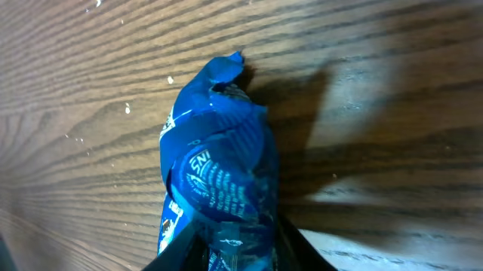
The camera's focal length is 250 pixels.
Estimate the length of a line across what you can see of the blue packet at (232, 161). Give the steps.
Actual span ≈ 3.8 cm
Edge pixels: (160, 164), (277, 160)
Apparent span = sqrt((277 - 160)^2 + (164 - 160)^2) = 117 px
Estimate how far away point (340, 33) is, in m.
0.07
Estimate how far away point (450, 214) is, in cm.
7.0
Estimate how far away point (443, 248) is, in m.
0.07
